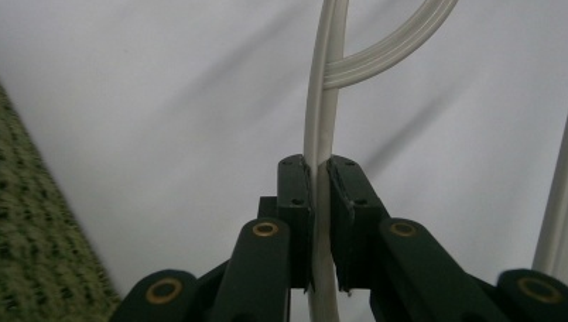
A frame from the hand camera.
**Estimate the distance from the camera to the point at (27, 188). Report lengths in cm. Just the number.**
16.4

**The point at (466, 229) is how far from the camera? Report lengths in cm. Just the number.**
16.2

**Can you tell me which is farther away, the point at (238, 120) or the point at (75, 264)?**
point at (238, 120)

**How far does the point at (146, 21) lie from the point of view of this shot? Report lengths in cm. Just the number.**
22.7

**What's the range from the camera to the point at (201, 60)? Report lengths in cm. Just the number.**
21.2

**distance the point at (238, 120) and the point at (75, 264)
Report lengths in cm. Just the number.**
11.6

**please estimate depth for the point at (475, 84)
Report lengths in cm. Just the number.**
18.9

